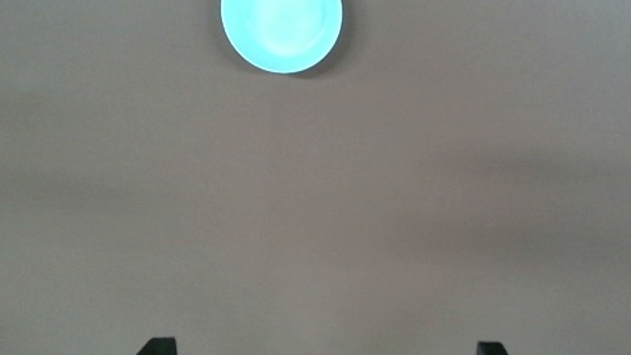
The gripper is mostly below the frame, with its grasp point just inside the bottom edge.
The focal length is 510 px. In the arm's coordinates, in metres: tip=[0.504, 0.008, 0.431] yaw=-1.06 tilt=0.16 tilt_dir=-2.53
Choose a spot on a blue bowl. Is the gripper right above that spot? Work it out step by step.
Blue bowl: at (281, 12)
Going straight down, the gripper lands at: (344, 117)
Error right in the picture: about -0.065 m
Error up in the picture: about 0.113 m
Picture right, in the arm's axes = (cos(yaw), sin(yaw)) = (cos(-1.06), sin(-1.06)) = (0.489, -0.872)
Picture up, in the arm's axes = (-sin(yaw), cos(yaw)) = (0.872, 0.489)
Move = error right * picture right + error up * picture up = -0.065 * (0.489, -0.872) + 0.113 * (0.872, 0.489) = (0.067, 0.112) m
Goal = tip + move = (0.504, 0.008) + (0.067, 0.112) = (0.571, 0.120) m
Distance to move = sqrt(0.067^2 + 0.112^2) = 0.131 m
Lined up (within 0.02 m)? 0.131 >= 0.02, so no
